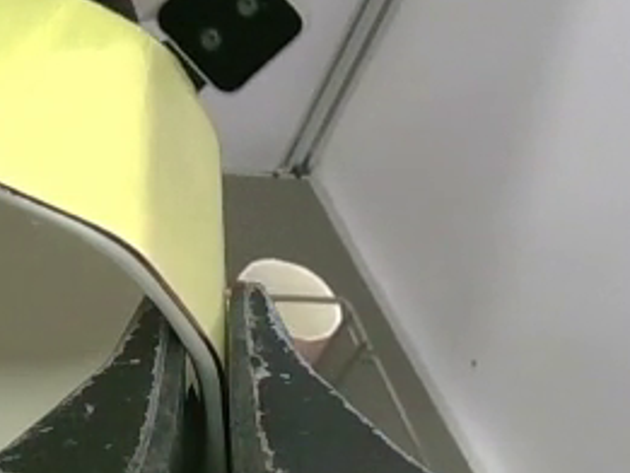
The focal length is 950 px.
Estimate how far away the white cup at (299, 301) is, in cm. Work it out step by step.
True size: about 8.1 cm
Edges: (263, 258), (330, 338)
Size in the image = sqrt((330 - 263)^2 + (338 - 258)^2) = 104 px
Depth = focal length * true size / size in the image = 950 * 8.1 / 104 = 74.0 cm
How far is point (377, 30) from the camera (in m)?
1.011
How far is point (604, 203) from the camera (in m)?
0.747
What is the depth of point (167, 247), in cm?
12.6
